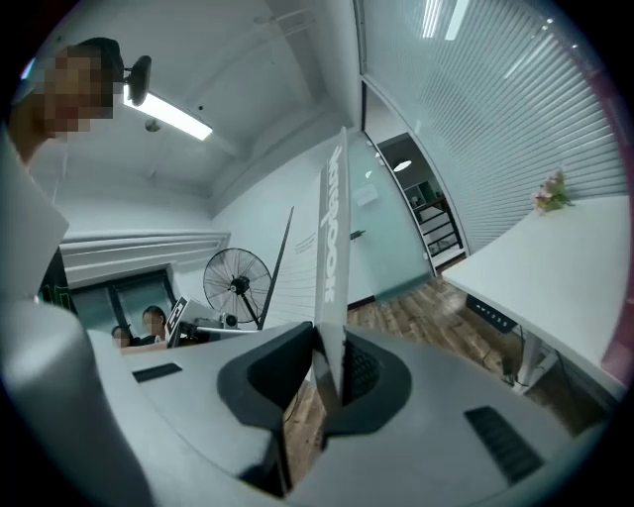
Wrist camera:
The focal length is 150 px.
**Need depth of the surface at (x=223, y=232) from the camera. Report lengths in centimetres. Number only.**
233.3

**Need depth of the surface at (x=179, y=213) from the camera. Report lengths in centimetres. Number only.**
191.5

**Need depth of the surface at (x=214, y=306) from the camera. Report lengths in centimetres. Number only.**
131.4

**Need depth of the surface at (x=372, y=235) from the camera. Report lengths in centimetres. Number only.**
181.6

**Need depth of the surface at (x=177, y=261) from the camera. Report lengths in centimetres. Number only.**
173.6

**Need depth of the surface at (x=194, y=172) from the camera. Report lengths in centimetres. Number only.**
204.3

